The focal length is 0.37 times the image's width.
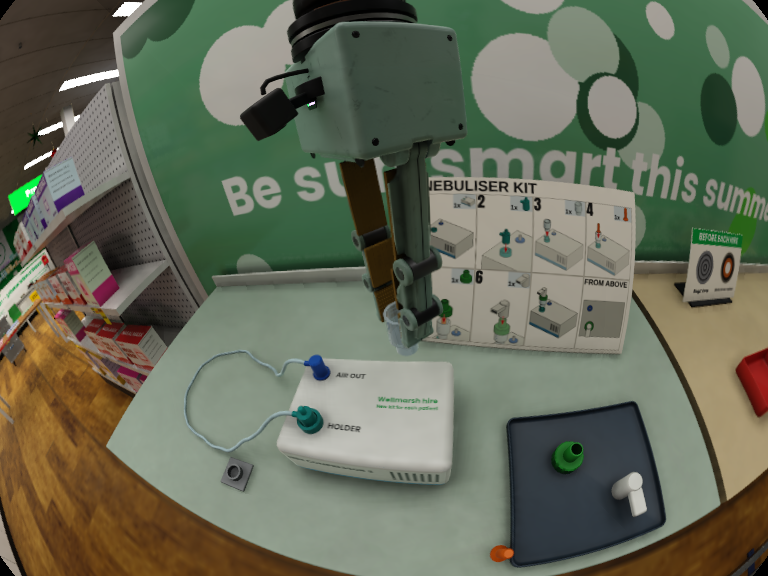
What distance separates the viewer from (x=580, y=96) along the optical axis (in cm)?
38.6

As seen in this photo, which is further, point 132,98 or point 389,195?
point 132,98

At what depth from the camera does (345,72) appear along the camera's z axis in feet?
0.350

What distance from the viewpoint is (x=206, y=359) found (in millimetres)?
559

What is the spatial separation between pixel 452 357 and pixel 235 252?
68.7 centimetres

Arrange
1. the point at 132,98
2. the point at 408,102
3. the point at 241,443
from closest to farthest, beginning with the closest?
the point at 408,102
the point at 241,443
the point at 132,98

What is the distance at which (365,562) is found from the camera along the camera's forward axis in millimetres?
230

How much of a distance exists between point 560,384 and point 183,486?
66.6 cm

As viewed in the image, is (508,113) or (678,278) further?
(678,278)

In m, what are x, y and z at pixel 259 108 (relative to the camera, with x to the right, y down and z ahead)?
(-0.067, -0.097, 0.121)

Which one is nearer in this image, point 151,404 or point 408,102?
point 408,102

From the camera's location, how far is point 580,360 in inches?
16.27

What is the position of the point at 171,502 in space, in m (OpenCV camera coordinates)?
(-1.081, 1.091, 0.841)

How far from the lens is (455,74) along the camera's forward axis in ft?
0.432

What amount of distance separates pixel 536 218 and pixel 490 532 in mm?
478

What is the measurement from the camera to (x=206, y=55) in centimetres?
41.8

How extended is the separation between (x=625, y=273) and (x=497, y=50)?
48.0cm

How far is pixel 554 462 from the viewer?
0.920 feet

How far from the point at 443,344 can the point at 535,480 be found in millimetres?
293

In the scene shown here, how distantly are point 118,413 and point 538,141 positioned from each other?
272.9 cm

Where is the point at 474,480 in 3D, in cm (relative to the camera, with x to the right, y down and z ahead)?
(12.1, 25.7, 30.3)

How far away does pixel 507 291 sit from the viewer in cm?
45.7

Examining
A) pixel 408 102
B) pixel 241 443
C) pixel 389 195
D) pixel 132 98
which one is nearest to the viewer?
pixel 408 102
